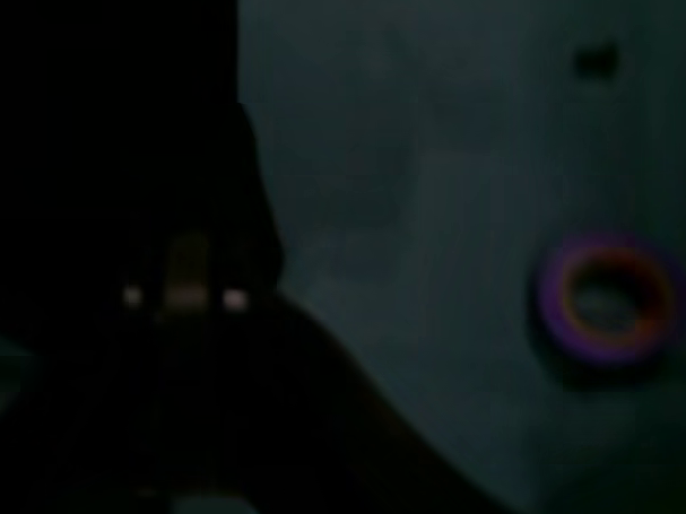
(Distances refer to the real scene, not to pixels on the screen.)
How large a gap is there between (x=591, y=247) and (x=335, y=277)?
9.4cm

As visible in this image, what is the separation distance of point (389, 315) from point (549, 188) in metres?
0.081

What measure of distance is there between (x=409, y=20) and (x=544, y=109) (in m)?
0.066

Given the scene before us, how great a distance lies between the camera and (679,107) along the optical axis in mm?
280

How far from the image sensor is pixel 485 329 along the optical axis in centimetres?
25.6

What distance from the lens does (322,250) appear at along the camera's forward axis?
0.258 metres

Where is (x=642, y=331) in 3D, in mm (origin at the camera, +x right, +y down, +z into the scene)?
(106, 28, 256)

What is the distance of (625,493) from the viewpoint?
249mm

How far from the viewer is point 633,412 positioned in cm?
25.5

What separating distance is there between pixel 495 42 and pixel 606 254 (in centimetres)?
9.7

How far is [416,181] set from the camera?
0.267m

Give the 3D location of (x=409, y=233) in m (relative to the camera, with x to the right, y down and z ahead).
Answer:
(0.025, -0.009, 0.262)

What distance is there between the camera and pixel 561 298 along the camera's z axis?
0.823ft

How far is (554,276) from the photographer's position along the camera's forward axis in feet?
0.830

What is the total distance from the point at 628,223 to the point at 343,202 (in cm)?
10.8

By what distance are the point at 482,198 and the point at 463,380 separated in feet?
0.238

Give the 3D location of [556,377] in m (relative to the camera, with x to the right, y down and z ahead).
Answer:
(0.078, 0.046, 0.255)

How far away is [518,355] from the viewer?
25.5 centimetres
